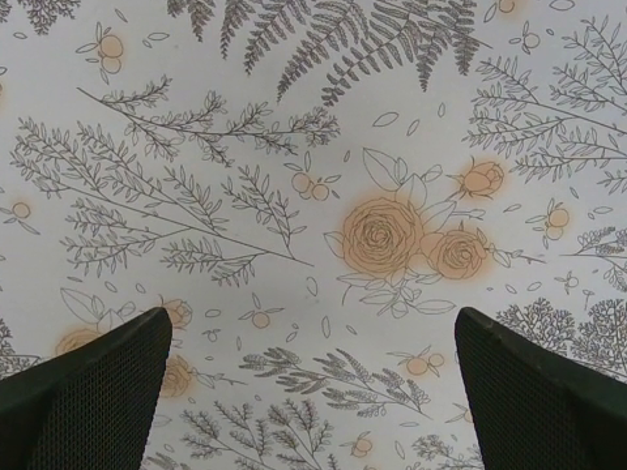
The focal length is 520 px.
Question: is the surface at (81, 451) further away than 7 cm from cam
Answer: Yes.

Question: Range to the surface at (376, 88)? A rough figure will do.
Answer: Around 24 cm.

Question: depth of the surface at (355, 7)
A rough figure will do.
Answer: Around 23 cm.

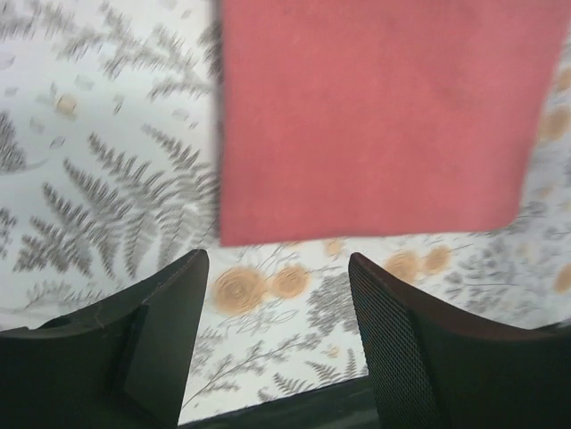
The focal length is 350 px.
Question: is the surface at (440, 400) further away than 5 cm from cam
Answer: Yes.

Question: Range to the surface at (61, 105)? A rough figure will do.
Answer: Around 18 cm.

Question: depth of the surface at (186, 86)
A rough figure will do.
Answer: Around 20 cm.

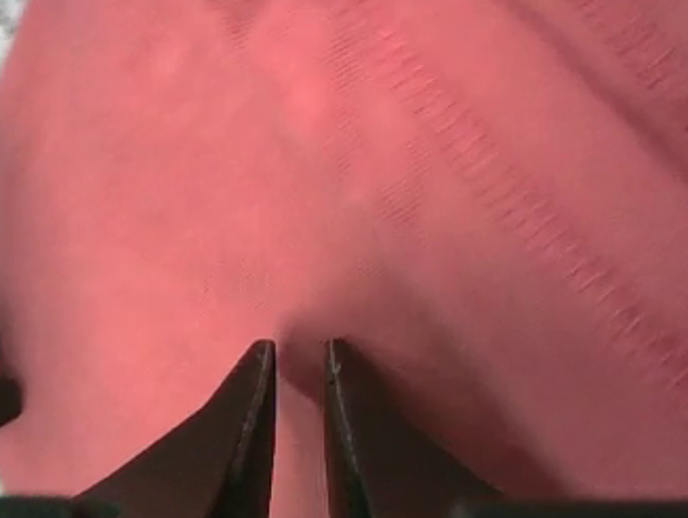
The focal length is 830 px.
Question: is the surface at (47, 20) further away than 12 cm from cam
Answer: Yes.

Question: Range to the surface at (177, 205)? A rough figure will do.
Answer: Around 17 cm.

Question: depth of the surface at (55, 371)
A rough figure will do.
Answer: Around 20 cm.

